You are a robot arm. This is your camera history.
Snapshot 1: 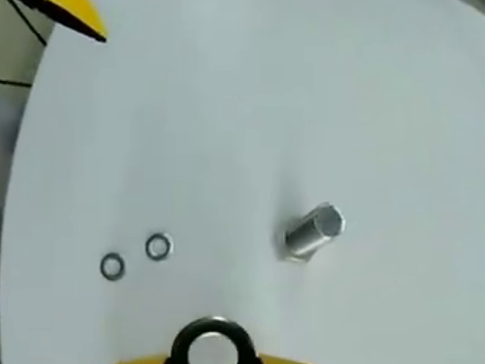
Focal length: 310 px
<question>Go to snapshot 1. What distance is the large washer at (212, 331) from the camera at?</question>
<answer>approx. 11.8 cm</answer>
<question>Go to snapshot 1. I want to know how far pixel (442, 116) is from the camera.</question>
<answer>approx. 26.3 cm</answer>
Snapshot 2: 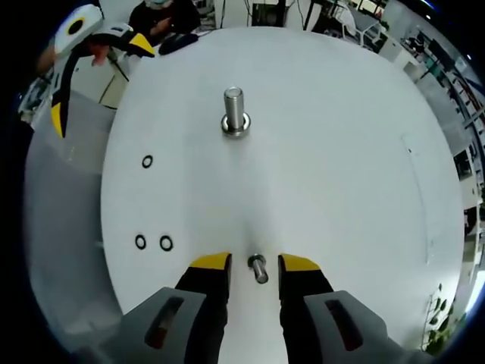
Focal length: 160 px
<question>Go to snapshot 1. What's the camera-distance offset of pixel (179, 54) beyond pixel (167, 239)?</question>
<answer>approx. 5.5 cm</answer>
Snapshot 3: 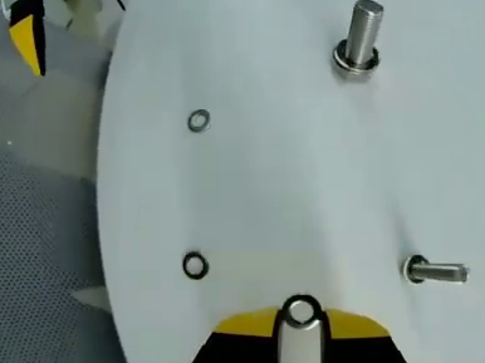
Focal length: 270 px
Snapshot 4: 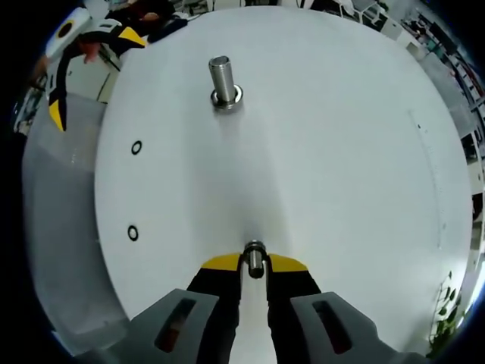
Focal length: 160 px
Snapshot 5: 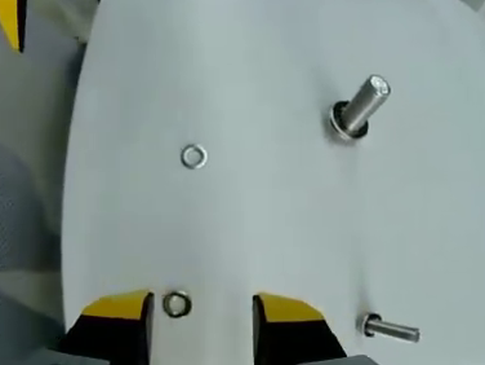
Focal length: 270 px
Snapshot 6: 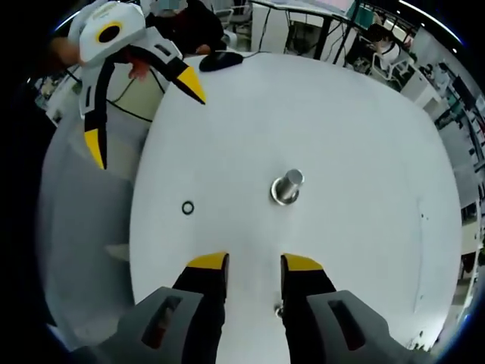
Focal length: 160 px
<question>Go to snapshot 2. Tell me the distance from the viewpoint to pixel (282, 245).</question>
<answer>approx. 16.1 cm</answer>
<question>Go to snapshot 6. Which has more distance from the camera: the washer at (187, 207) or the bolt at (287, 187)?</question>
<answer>the washer</answer>
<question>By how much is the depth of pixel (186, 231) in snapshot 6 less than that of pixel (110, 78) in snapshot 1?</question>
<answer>4.3 cm</answer>
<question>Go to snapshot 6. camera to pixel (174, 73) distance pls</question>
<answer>approx. 12.8 cm</answer>
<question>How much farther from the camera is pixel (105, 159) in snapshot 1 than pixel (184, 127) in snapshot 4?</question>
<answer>4.6 cm</answer>
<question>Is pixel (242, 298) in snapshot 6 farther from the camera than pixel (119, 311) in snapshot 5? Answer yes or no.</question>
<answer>yes</answer>
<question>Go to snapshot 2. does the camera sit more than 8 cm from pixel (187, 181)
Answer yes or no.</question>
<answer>yes</answer>
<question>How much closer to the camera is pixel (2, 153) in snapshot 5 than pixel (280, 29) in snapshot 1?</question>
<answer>13.6 cm</answer>
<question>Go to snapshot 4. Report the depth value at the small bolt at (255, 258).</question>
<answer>approx. 11.7 cm</answer>
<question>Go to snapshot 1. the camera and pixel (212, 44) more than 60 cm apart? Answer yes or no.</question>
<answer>no</answer>
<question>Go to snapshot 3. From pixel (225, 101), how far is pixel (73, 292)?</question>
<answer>approx. 19.7 cm</answer>
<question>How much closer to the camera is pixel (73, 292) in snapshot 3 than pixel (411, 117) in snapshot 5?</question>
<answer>6.9 cm</answer>
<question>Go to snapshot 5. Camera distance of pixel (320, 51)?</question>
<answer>approx. 25.0 cm</answer>
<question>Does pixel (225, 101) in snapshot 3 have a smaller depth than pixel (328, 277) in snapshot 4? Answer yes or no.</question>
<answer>no</answer>
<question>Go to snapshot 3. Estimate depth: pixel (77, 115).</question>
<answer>approx. 22.6 cm</answer>
